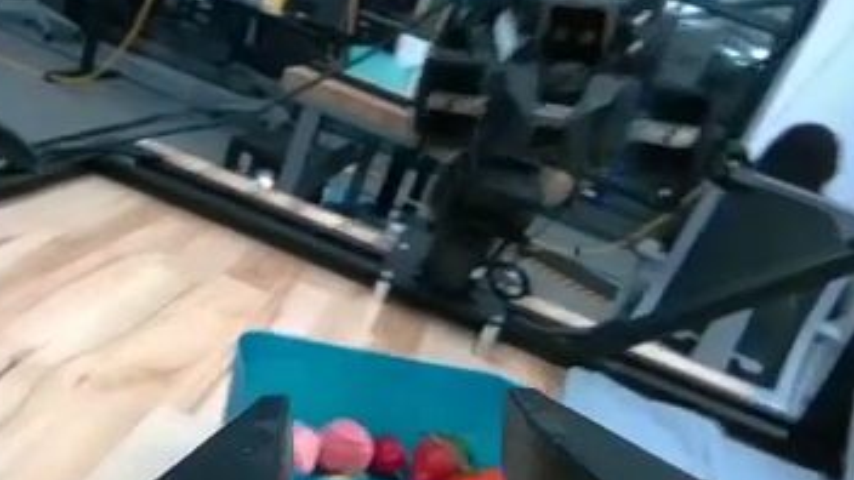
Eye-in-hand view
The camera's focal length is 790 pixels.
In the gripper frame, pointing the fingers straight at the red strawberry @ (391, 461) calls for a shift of 3 cm right and 20 cm down.
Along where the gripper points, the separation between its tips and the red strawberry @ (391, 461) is 30 cm.
